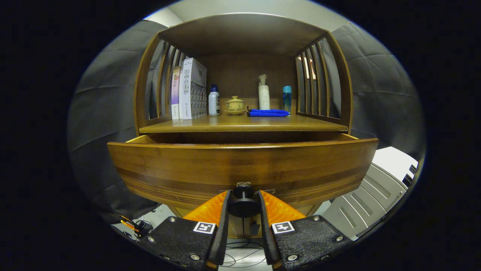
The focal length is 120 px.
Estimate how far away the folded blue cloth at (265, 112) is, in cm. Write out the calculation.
Real size: about 13.9 cm
Opposite edges: (248, 112), (289, 112)
Size in the image = 289 - 248 = 41 px
Distance = focal length * real size / size in the image = 120 * 13.9 / 41 = 40.7 cm
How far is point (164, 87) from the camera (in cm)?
31.8
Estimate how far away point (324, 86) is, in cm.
29.4
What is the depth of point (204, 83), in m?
0.448
